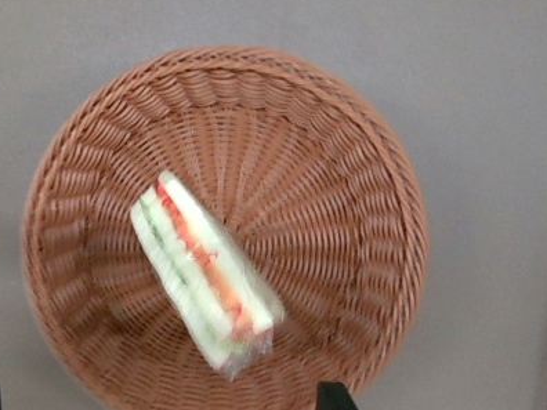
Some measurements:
[INFO] fingers to the basket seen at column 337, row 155 forward along the gripper's pointing direction: 26.1 cm
[INFO] the basket in-plane end effector correction: Right 11.8 cm, up 5.8 cm
[INFO] tool tip to the sandwich: 18.9 cm
